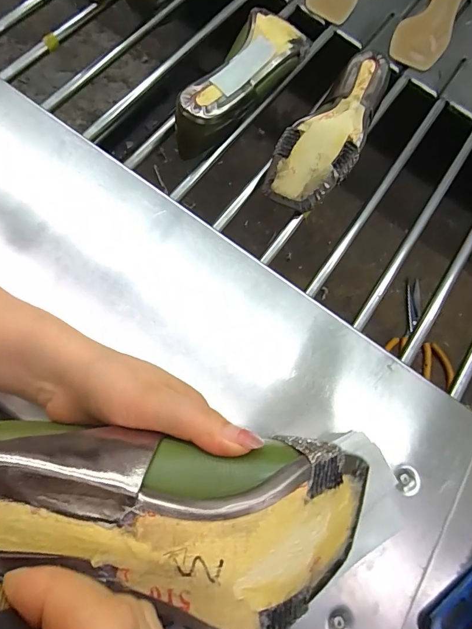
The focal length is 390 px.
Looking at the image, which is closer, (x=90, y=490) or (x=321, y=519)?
(x=90, y=490)

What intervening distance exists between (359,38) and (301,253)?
318mm

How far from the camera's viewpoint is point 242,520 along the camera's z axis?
17.4 cm

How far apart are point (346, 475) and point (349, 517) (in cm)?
3.2

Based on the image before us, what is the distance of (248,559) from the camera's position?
0.172 m

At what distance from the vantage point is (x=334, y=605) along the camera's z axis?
0.321 m

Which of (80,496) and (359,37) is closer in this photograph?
(80,496)

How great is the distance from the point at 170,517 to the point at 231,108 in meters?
0.421

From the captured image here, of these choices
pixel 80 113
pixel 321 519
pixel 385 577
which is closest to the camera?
pixel 321 519

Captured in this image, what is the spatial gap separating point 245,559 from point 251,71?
469 millimetres

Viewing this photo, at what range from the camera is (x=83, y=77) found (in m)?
0.465

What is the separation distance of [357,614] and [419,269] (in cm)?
53.1

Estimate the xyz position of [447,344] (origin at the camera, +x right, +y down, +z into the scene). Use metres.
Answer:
(0.341, 0.048, 0.654)

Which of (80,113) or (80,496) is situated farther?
(80,113)

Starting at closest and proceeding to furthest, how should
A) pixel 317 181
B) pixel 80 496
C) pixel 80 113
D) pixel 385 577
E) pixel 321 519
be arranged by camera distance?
pixel 80 496 < pixel 321 519 < pixel 385 577 < pixel 317 181 < pixel 80 113

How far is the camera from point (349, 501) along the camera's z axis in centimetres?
22.7

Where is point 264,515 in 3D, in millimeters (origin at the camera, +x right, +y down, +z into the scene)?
(12, 88, 175)

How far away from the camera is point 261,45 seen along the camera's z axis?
434 mm

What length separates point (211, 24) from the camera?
52.1 cm

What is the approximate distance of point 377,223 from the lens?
70.5cm

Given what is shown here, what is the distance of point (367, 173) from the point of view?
2.114 feet

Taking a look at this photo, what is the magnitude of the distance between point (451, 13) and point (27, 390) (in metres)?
0.756

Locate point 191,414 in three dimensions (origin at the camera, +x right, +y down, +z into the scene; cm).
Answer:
(-2.3, 5.0, 19.9)
